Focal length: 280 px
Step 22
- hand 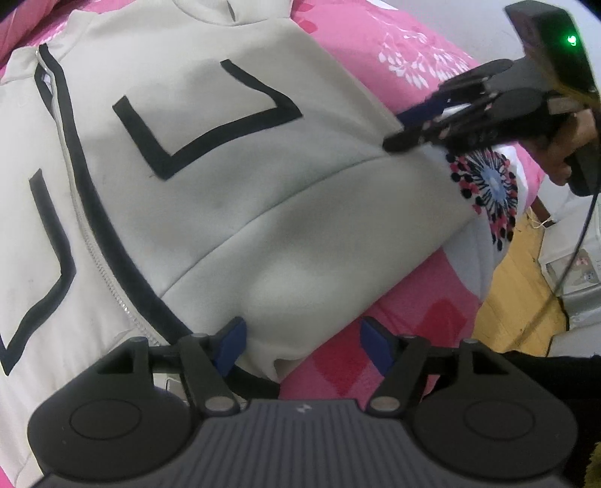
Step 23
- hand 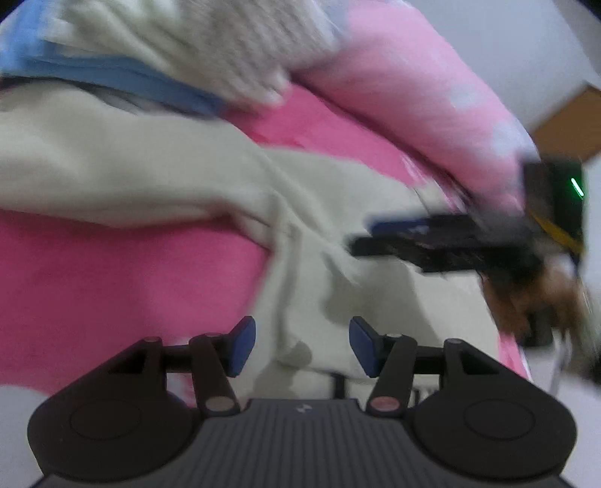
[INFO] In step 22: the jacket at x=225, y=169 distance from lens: 0.166 metres
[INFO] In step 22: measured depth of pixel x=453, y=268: 0.192 metres
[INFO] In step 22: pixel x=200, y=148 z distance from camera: 0.170 metres
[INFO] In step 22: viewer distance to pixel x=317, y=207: 0.172 metres
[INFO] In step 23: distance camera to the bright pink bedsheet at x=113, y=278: 0.154 metres
